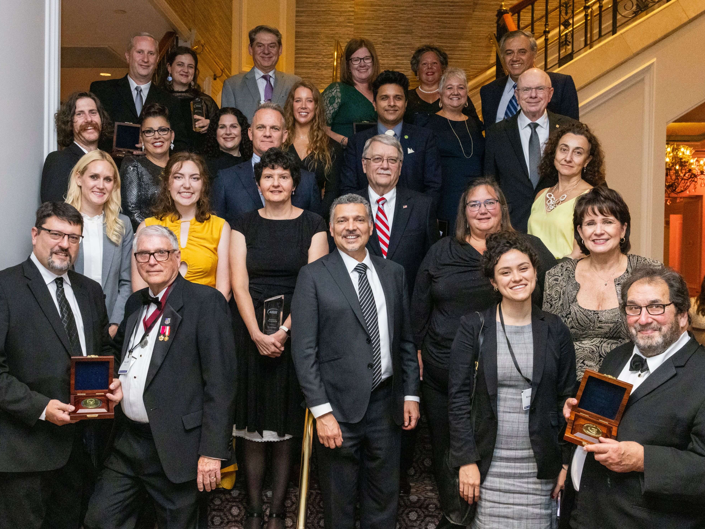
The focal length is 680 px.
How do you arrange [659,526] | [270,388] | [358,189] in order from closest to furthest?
[659,526] → [270,388] → [358,189]

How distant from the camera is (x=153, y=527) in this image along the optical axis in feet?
11.4

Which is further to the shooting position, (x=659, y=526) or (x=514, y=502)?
(x=514, y=502)

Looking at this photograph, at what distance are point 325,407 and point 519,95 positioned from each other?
2.50 m

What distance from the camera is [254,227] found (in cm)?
354

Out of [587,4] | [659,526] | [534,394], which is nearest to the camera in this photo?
[659,526]

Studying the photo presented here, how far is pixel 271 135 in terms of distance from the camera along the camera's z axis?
4.11 meters

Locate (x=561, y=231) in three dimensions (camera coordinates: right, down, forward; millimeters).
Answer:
(1119, -174, 3644)

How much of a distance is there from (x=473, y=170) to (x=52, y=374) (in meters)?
2.97

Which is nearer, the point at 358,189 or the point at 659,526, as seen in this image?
the point at 659,526

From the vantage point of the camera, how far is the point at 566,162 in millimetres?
3765

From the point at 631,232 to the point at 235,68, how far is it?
551cm

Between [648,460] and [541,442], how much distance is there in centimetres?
53

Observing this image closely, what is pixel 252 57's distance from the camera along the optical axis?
25.3ft

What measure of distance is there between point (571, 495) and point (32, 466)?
2205 mm

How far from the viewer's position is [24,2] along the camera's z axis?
11.8 ft

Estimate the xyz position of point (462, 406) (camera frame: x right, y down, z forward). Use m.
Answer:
(0.46, 0.59, 2.84)

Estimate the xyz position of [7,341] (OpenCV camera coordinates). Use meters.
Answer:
(-1.43, 0.32, 2.82)

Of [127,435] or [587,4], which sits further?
[587,4]

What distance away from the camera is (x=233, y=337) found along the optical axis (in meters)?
3.06

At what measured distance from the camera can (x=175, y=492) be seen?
9.66 feet

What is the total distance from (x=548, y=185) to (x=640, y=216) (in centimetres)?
251

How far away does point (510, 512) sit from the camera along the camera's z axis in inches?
110
